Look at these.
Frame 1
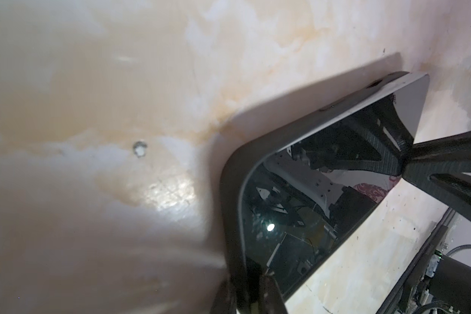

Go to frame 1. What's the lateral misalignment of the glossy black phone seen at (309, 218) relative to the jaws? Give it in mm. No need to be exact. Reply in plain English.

Seen from the wrist camera, the glossy black phone seen at (309, 218) is offset from the fingertips by 29 mm right.

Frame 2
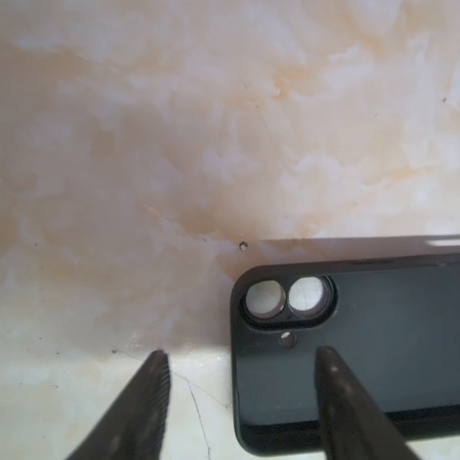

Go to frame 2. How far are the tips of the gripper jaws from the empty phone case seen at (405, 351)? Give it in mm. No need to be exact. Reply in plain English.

From the fingertips, the distance to the empty phone case seen at (405, 351) comes to 82 mm.

